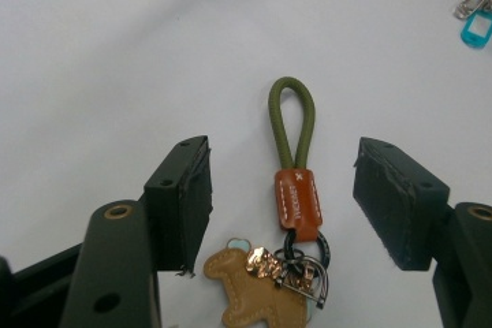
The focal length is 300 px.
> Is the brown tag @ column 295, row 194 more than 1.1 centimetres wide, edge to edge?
Yes
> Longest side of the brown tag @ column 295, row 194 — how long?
The length of the brown tag @ column 295, row 194 is about 4.0 centimetres.
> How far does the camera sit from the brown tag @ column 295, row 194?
The depth of the brown tag @ column 295, row 194 is 16.0 centimetres.
